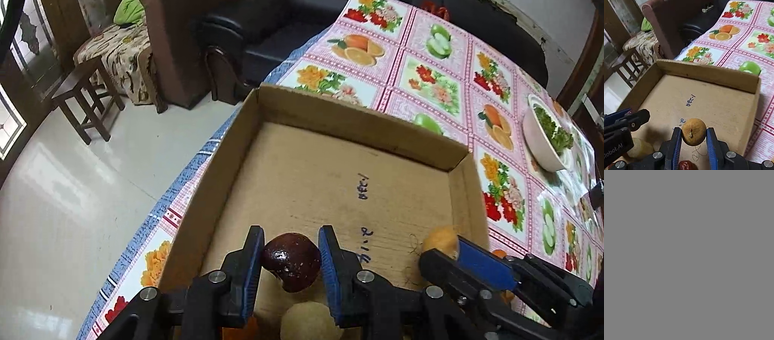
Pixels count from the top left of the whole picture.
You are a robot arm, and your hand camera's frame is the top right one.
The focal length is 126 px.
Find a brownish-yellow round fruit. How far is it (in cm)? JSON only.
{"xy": [694, 132], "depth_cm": 11.1}
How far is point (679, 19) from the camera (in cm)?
109.8
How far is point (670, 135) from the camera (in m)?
0.178
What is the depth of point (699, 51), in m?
0.284
